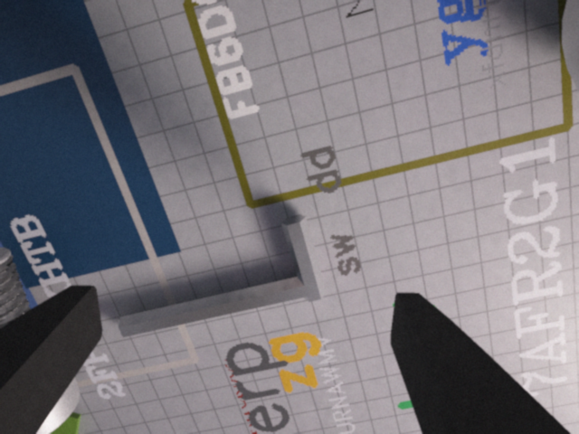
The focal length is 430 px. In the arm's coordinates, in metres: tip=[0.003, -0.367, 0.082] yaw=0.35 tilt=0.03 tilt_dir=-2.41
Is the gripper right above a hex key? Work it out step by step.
Hex key: pixel (244, 297)
Spot straight below the gripper: (258, 257)
Error right in the image: about -0.004 m
Error up in the image: about -0.011 m
Image right, in the arm's axes = (cos(yaw), sin(yaw)) = (cos(0.35), sin(0.35)) = (0.939, 0.343)
Image up, in the arm's axes = (-sin(yaw), cos(yaw)) = (-0.343, 0.939)
Move = error right * image right + error up * image up = -0.004 * (0.939, 0.343) + (-0.011) * (-0.343, 0.939) = (0.000, -0.012) m
Goal = tip + move = (0.003, -0.367) + (0.000, -0.012) = (0.003, -0.379) m
Length of the move = sqrt(0.000^2 + (-0.012)^2) = 0.012 m
Lined up (within 0.02 m)? 0.012 < 0.02, so yes
